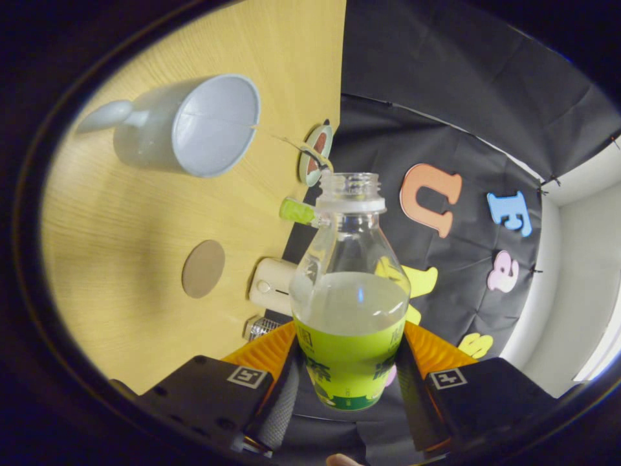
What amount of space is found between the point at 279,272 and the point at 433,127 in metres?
0.93

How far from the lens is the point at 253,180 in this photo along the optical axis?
435 mm

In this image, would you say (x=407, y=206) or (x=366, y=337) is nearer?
(x=366, y=337)

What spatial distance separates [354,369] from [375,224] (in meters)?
0.09

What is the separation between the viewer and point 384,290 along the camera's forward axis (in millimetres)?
88

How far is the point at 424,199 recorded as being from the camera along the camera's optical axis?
0.73 meters

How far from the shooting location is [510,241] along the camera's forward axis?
0.68 m

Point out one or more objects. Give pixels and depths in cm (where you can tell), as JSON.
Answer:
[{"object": "green tag", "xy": [297, 211], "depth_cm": 54.3}, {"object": "round brown coaster", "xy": [204, 268], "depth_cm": 35.3}, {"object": "wooden table", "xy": [127, 259]}, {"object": "white cup", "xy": [191, 126]}]

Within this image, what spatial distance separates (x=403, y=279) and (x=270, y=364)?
3.47 inches

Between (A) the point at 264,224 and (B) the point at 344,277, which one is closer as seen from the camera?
(B) the point at 344,277

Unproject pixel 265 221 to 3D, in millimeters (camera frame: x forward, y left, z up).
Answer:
(571, 126, 38)

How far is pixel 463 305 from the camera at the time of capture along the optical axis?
0.69 meters

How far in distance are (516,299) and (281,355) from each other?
1.28 metres

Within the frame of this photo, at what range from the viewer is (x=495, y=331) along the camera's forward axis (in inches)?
25.57

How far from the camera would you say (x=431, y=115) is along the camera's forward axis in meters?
0.70

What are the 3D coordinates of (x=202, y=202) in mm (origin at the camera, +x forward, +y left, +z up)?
(300, 176, 56)

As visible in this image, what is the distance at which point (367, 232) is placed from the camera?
0.10 m
